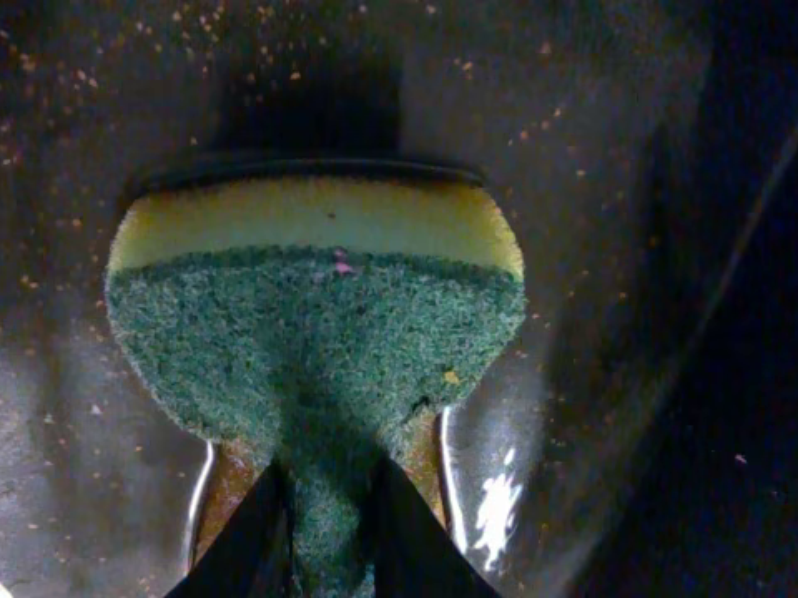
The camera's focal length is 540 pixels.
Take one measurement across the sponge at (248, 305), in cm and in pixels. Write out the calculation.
Physical size ≈ 5.8 cm
Edge pixels: (119, 231), (431, 411)
Size in pixels = sqrt((431 - 119)^2 + (411 - 231)^2) = 360 px
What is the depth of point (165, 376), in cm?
8.6
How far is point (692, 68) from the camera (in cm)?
9.2
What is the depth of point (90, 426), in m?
0.11
